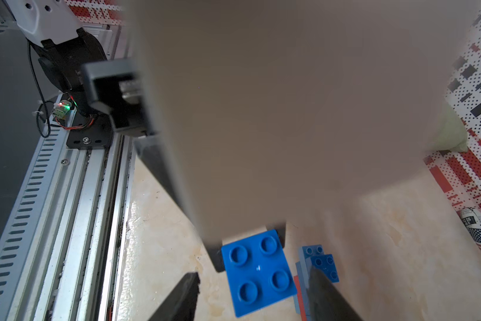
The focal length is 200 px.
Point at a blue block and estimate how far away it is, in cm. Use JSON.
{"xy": [259, 277], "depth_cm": 10.3}
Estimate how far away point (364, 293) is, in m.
0.346
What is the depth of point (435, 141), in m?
0.449
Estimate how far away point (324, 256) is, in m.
0.267
